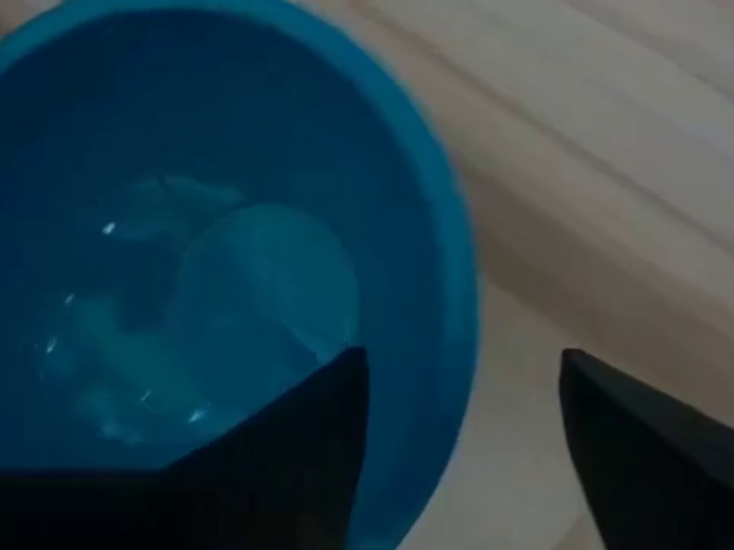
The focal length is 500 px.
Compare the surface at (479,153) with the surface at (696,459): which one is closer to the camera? the surface at (696,459)
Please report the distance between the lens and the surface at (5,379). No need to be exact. 15 centimeters
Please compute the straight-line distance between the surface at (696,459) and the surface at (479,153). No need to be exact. 12 centimeters
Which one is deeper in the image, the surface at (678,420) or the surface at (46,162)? the surface at (46,162)
